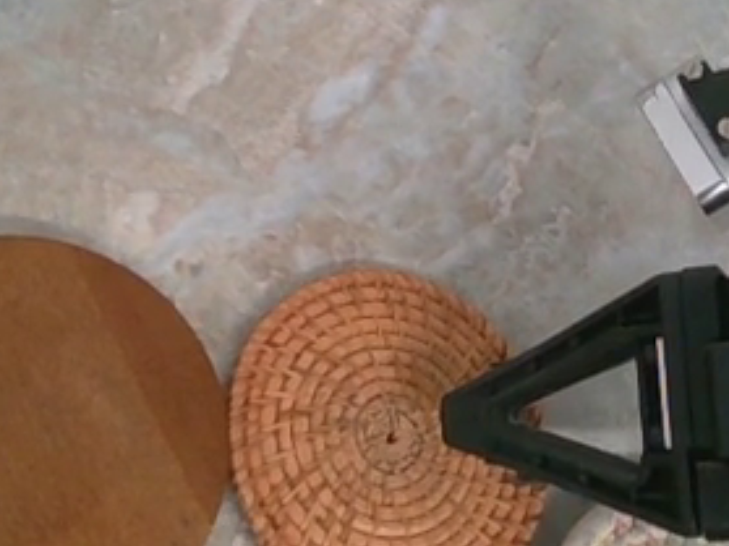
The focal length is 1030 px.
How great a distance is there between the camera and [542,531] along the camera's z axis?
0.326 m

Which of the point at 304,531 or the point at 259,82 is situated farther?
the point at 259,82

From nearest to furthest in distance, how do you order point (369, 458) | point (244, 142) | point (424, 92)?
point (369, 458), point (244, 142), point (424, 92)

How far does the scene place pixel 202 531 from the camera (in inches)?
10.70

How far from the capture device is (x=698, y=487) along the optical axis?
24.6 cm

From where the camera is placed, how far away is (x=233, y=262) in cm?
31.5

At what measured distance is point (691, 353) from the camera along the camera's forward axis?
248mm

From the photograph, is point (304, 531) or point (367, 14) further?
point (367, 14)

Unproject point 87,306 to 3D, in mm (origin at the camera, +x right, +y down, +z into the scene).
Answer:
(-75, 9, 280)

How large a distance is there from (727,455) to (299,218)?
15.4 centimetres

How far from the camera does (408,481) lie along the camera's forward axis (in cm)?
30.7

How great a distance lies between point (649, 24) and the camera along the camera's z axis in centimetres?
42.8

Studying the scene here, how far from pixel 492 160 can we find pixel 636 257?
67 mm

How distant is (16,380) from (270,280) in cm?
8.3

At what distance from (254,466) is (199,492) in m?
0.020

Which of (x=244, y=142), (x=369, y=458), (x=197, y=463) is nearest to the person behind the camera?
(x=197, y=463)

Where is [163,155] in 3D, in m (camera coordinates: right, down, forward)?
(-0.062, -0.036, 0.318)

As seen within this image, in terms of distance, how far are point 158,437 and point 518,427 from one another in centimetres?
9.9

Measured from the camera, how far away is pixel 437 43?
377mm

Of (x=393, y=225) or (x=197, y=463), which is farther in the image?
(x=393, y=225)

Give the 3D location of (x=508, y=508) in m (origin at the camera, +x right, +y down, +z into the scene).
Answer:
(0.045, 0.073, 0.319)

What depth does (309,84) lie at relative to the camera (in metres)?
0.348

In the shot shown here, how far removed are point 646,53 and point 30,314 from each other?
274 mm
